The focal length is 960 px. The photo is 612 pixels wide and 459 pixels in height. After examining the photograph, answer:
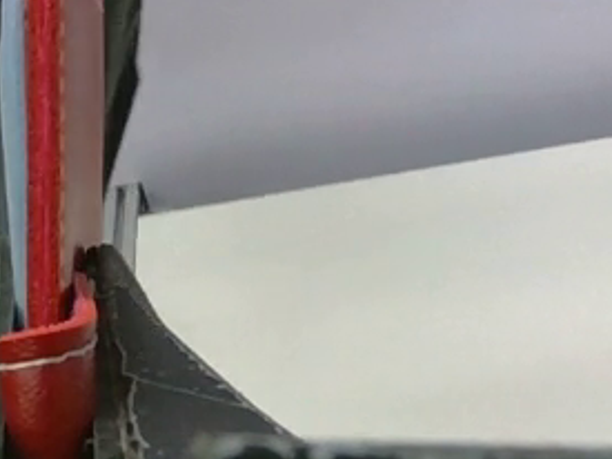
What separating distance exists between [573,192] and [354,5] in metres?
0.201

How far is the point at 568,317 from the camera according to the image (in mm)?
654

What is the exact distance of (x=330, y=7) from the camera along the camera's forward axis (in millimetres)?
728

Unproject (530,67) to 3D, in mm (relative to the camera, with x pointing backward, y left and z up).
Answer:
(-780, -163, 123)

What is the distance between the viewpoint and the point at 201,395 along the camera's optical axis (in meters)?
0.089

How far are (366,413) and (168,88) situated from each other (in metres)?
0.301

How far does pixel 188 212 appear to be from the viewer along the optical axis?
0.779m

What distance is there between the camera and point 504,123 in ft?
2.658

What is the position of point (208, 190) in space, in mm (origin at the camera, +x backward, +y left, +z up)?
(-830, 85, 33)

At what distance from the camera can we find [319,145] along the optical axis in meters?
0.810

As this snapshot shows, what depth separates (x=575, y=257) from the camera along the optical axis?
0.692m

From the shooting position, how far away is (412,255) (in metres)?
0.710

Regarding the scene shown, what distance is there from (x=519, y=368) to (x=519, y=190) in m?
0.164

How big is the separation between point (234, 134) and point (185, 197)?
0.255 ft

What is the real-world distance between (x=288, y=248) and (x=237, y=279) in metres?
0.046

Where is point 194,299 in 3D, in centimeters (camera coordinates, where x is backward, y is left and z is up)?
(-70.1, 8.2, -5.0)

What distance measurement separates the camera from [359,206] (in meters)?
0.758
